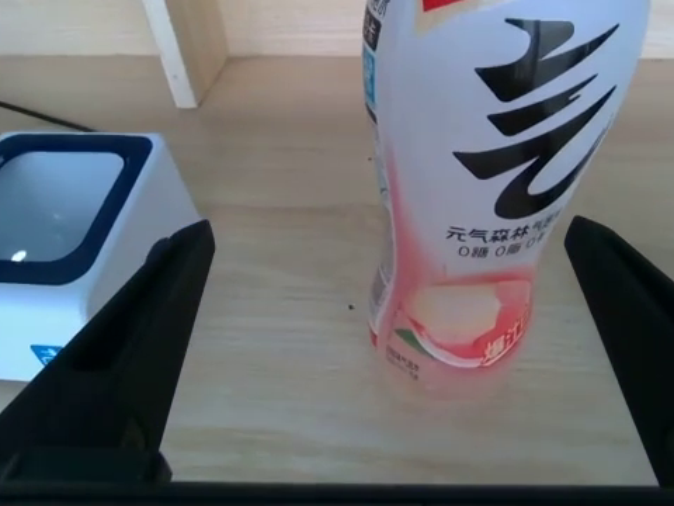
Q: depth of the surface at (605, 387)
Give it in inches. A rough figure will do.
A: Somewhere near 7 in.
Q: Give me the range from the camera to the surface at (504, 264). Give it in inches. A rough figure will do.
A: 5 in from the camera.
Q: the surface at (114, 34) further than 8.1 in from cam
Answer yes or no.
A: Yes.
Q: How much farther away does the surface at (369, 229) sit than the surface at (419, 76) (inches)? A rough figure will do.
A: Close to 6 in.
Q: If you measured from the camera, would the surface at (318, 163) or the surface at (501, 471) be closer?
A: Should be the surface at (501, 471).
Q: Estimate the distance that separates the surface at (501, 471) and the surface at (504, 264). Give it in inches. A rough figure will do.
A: About 3 in apart.
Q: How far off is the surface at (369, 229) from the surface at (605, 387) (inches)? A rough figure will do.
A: The distance is about 5 in.
